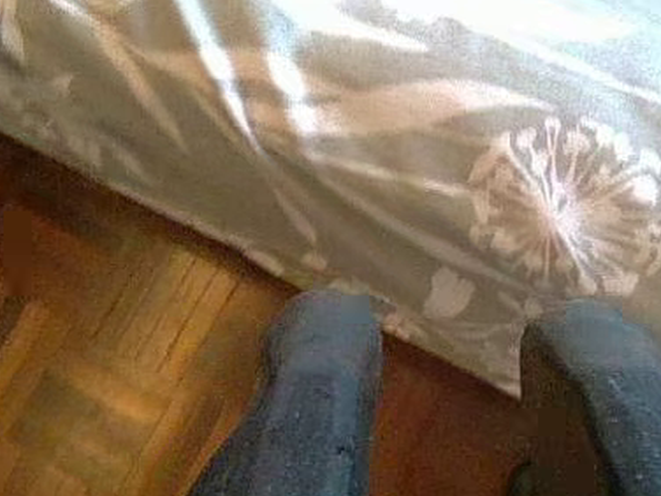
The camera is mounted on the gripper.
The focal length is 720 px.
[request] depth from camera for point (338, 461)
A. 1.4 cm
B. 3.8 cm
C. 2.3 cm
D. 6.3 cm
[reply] D
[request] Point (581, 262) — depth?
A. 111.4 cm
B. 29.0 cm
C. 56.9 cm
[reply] B
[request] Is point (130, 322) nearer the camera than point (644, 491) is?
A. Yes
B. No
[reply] B
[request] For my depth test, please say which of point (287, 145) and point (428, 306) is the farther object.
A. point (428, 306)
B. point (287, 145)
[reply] A
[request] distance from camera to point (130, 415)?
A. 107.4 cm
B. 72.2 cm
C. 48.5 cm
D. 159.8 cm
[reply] B
